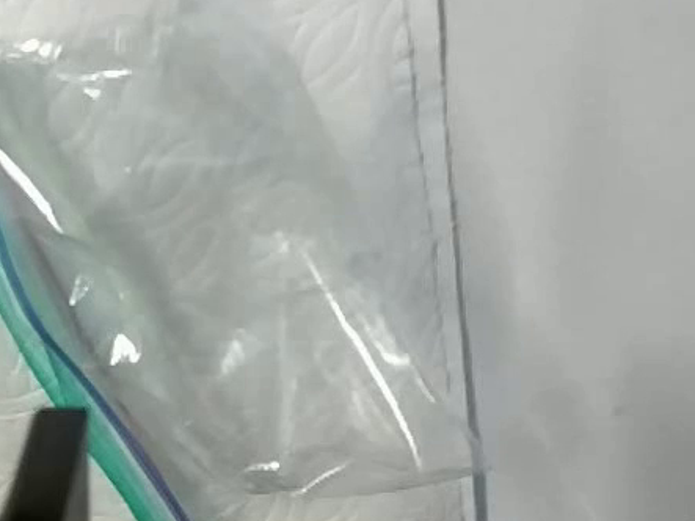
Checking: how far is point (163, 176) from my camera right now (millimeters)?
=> Approximately 336mm.
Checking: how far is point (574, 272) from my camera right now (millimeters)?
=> Approximately 390mm.
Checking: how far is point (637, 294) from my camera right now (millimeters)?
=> Approximately 400mm.
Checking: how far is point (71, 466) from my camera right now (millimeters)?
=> Approximately 134mm.
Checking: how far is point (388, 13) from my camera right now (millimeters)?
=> Approximately 332mm.
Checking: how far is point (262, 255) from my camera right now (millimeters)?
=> Approximately 356mm.
